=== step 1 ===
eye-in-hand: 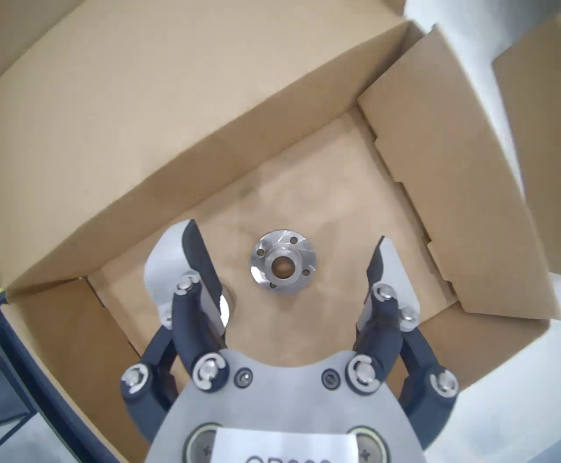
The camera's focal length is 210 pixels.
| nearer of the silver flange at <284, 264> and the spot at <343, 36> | the spot at <343, 36> |
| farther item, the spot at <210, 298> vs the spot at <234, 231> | the spot at <234, 231> |
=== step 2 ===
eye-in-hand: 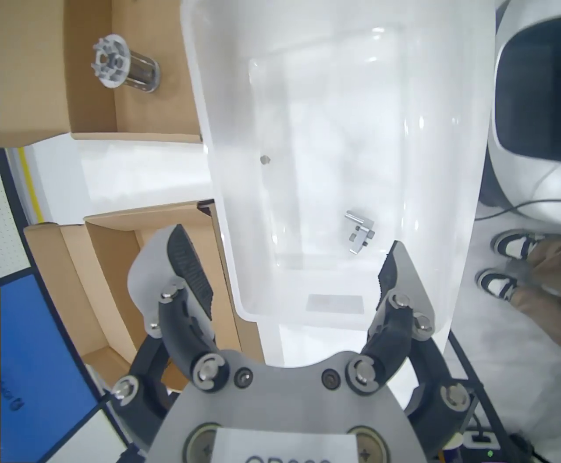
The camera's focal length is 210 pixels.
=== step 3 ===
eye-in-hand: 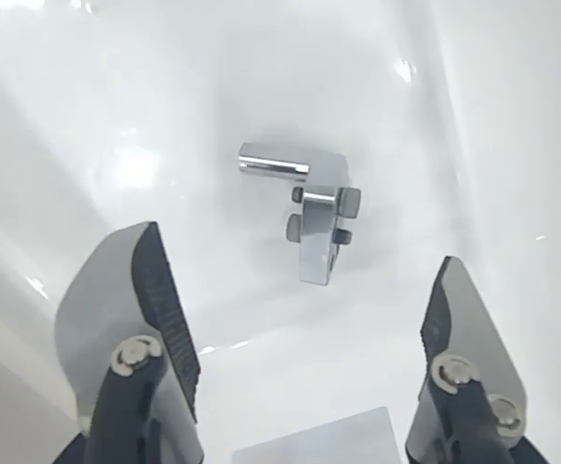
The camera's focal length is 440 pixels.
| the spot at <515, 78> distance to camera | 0.141 m |
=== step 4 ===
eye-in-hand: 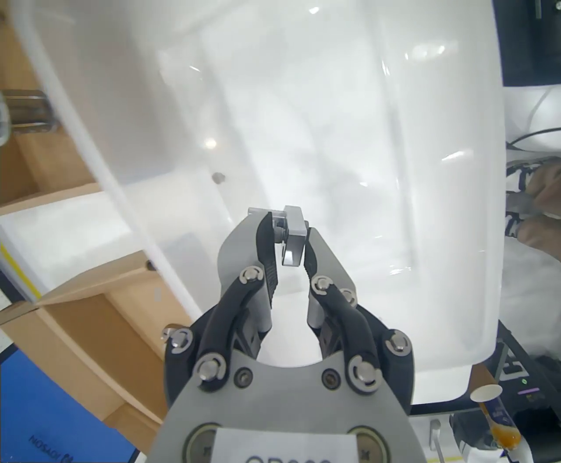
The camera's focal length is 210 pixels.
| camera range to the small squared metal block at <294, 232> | 0.121 m |
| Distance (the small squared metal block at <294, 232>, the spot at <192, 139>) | 0.139 m |
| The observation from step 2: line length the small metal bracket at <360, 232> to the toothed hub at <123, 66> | 0.326 m |
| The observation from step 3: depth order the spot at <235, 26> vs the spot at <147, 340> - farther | the spot at <235, 26> |
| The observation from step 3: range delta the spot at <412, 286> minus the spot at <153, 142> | 0.037 m |
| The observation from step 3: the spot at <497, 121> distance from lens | 0.149 m |
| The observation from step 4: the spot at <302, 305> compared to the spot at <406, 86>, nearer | the spot at <406, 86> |
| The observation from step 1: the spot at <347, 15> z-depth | 0.110 m |
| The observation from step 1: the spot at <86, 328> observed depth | 0.160 m |
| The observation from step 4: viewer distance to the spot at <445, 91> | 0.147 m |
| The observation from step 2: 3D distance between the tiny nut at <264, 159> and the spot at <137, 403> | 0.250 m |
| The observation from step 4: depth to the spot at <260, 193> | 0.204 m |
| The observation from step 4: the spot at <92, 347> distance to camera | 0.283 m |
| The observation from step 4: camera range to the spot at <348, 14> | 0.136 m |
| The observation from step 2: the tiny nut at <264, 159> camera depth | 0.263 m |
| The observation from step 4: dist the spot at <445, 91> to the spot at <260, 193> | 0.168 m |
